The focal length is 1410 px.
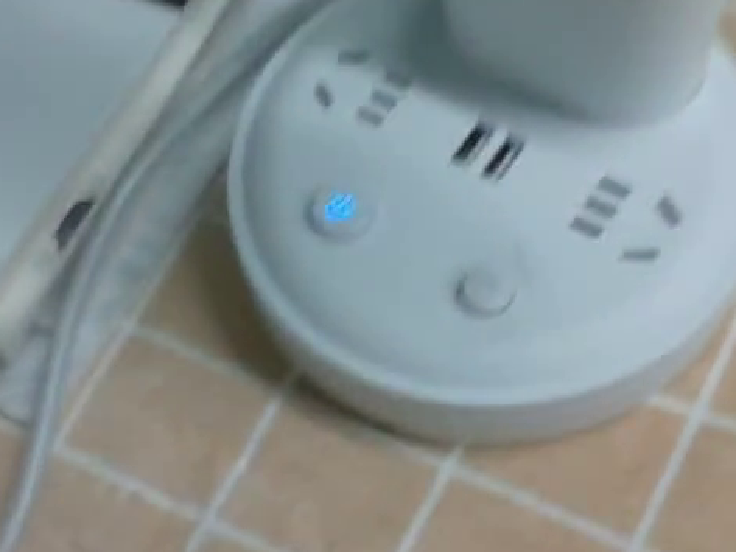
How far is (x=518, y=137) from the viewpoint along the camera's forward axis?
36.2cm

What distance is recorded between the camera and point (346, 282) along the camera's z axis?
13.66 inches

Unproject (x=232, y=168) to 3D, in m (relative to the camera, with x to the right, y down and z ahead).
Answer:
(-0.036, -0.028, 0.369)

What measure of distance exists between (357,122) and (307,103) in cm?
1.5

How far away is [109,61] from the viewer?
37.8 cm

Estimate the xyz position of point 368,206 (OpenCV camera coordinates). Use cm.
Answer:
(0.0, -1.7, 35.4)

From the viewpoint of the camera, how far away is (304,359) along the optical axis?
13.88 inches

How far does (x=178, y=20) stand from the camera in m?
0.38

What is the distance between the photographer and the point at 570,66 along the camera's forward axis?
1.142 feet

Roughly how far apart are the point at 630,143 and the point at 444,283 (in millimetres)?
60

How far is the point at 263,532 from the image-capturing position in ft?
1.15

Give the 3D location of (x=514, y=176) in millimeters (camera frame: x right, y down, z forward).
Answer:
(36, -25, 357)

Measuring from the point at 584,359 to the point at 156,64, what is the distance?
0.463 ft

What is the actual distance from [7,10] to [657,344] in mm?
197

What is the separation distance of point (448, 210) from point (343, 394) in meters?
0.05

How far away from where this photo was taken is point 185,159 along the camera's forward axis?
1.301 feet

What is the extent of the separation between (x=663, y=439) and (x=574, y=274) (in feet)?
0.16

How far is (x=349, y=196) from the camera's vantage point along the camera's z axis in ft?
1.17
